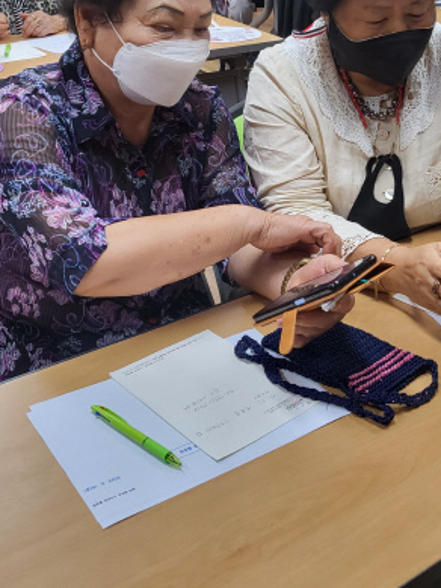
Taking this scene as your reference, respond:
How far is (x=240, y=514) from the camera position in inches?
33.7

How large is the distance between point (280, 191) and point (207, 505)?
0.73 meters

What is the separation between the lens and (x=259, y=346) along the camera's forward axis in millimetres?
1111

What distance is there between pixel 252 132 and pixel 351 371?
619 mm

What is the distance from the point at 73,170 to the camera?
1.18 meters

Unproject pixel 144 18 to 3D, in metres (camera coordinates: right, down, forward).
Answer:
(-0.12, -0.43, 1.13)

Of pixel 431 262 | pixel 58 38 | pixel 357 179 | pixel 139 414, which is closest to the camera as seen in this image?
pixel 139 414

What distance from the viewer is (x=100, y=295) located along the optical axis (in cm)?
107

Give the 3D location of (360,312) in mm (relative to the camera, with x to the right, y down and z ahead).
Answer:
(231, 29, 1235)

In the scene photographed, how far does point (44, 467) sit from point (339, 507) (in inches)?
13.6

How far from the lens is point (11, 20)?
9.81 ft

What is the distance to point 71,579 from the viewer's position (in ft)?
2.60

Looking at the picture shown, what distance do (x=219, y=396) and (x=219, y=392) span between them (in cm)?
1

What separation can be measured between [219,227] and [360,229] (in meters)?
0.40

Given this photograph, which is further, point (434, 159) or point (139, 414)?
point (434, 159)

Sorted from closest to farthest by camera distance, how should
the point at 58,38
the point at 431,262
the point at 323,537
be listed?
the point at 323,537 → the point at 431,262 → the point at 58,38

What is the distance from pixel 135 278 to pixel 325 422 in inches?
12.8

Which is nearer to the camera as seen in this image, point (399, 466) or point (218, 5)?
point (399, 466)

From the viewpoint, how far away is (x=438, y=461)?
916 millimetres

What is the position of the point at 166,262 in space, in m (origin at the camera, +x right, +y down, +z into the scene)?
(-0.08, -0.05, 1.07)

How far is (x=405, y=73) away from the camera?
1403 mm

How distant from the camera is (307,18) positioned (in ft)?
9.95

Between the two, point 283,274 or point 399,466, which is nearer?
point 399,466
